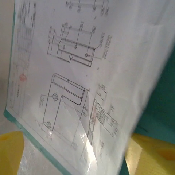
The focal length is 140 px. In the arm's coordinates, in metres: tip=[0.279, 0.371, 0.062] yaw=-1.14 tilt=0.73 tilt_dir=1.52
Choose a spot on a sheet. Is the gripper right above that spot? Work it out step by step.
Sheet: pixel (75, 73)
Where the gripper would land: (105, 118)
Error right in the picture ≈ -0.036 m
Error up in the picture ≈ 0.040 m
Picture right, in the arm's axes = (cos(yaw), sin(yaw)) = (cos(-1.14), sin(-1.14)) = (0.418, -0.909)
Picture up, in the arm's axes = (-sin(yaw), cos(yaw)) = (0.909, 0.418)
Move = error right × picture right + error up × picture up = -0.036 × (0.418, -0.909) + 0.040 × (0.909, 0.418) = (0.021, 0.049) m
Goal = tip + move = (0.279, 0.371) + (0.021, 0.049) = (0.300, 0.420) m
Distance to move = √(0.021² + 0.049²) = 0.053 m
Lined up (within 0.02 m)? 0.053 ≥ 0.02, so no
